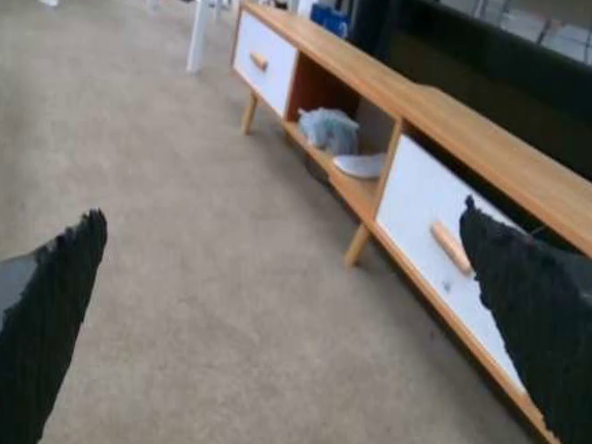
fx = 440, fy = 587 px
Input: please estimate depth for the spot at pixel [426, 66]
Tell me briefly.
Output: 4.8 ft from the camera.
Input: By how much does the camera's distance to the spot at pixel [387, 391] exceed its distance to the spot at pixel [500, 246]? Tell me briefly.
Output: Just about 2.7 ft.
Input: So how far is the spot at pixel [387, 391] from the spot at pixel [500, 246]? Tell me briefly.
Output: Around 2.9 ft.
